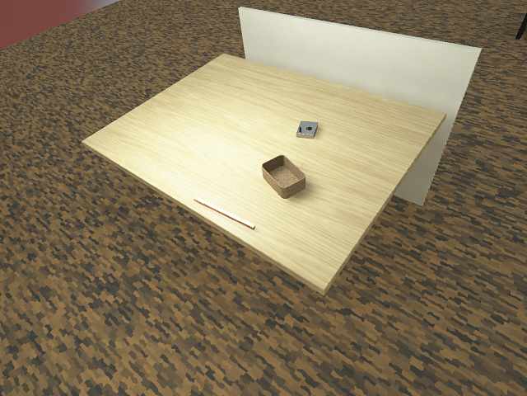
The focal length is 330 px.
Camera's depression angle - 47°
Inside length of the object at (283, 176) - 5 inches
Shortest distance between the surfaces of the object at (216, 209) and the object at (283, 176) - 5 inches
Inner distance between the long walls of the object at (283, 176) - 3 inches
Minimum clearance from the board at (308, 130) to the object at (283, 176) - 6 inches
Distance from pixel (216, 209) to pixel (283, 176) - 9 inches
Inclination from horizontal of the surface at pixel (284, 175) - 0°
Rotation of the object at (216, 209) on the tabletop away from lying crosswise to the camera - 34°
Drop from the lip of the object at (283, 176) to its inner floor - 2 inches
